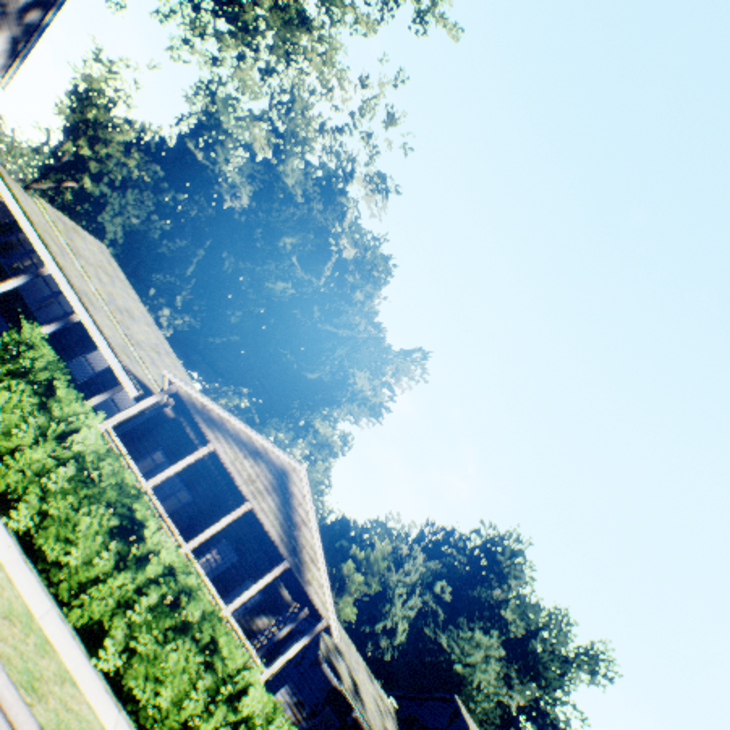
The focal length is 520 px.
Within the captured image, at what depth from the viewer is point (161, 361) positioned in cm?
2529

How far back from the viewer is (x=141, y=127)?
139 feet

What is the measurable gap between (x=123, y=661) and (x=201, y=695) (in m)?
1.31

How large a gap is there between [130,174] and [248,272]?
13.2m

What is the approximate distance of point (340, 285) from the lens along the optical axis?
2102 inches

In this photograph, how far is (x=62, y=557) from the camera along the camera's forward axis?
8063mm

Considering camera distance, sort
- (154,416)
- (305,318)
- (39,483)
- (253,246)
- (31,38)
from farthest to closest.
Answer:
(305,318) > (253,246) > (31,38) > (154,416) > (39,483)

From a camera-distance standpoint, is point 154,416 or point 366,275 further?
point 366,275

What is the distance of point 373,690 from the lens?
2879cm

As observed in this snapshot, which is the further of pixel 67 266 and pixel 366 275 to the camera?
pixel 366 275

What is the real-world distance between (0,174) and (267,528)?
15696mm

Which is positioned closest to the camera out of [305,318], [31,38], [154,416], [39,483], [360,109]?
[39,483]

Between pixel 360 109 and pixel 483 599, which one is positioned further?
pixel 483 599

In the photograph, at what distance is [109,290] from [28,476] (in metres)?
18.0

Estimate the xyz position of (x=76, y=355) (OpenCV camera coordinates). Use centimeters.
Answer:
(-1231, -46, 2290)

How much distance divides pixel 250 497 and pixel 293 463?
1.93 meters

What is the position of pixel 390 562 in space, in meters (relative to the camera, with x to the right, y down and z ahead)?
(2.36, 17.08, 45.21)

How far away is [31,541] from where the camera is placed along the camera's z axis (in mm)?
9362

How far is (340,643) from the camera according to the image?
2842cm

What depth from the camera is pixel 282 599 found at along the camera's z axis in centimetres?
2320

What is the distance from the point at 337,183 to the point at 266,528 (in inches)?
1691

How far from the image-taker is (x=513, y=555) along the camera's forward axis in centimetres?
5319

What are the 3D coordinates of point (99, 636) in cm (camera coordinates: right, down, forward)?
(-401, 412, 816)
